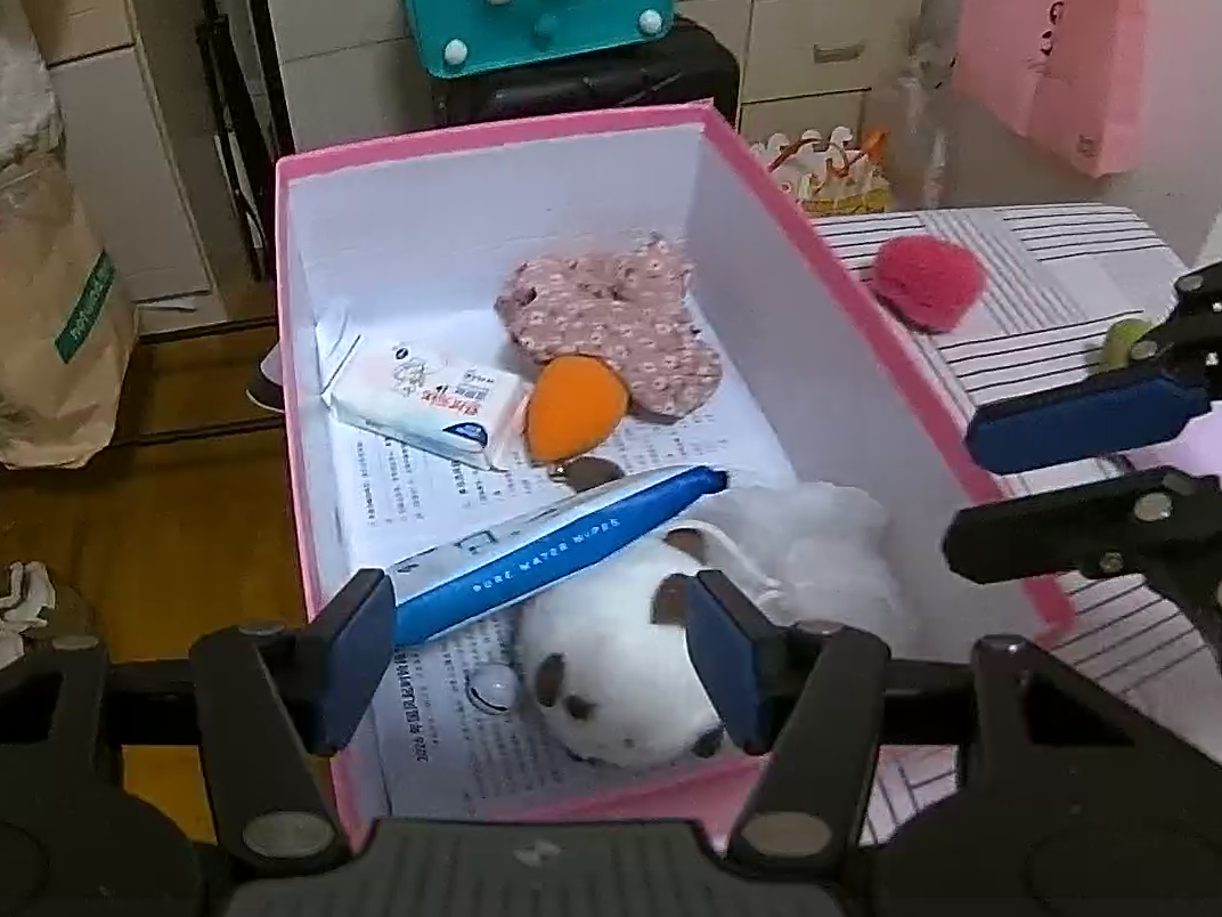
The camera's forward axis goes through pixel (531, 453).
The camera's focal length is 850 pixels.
**Question:** Where in 3D space is the orange soft toy, relative to the camera? Use the camera axes x right, y down, z forward and give the answer in inches.
**Answer:** (0.7, 0.4, 14.2)

**Question:** Could you estimate the x, y, z coordinates of the small tissue pack relative to the camera? I'd like them in inches, and the axes are x right, y down, z forward.
**Answer:** (-1.8, 0.2, 14.6)

**Question:** How many inches is the pink fluffy ball from the camera along each axis? The axes are x right, y down, z forward; give signed x, y, z.
**Answer:** (8.4, -2.3, 16.5)

